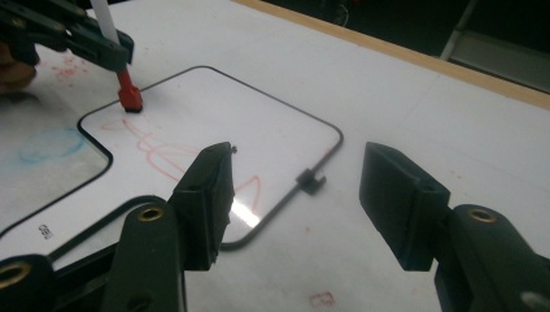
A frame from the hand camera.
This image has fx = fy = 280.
How far off is the board at pixel (214, 109) from whoever took this picture in mm? Reply in plain English.
Roughly 284 mm from the viewpoint.

How far off is the spot at (238, 85) from whoever took this picture in mm? Reply in plain English.
Roughly 320 mm from the viewpoint.

How far off is the spot at (506, 22) from whoever took this picture in mm? Reply in plain English.
Roughly 1253 mm from the viewpoint.

How far off is the spot at (344, 14) from whoever took this picture in mm? Reply in plain English.
Roughly 1763 mm from the viewpoint.

How far off is the spot at (352, 121) from whoever took this picture in mm? Reply in plain English.
Roughly 288 mm from the viewpoint.

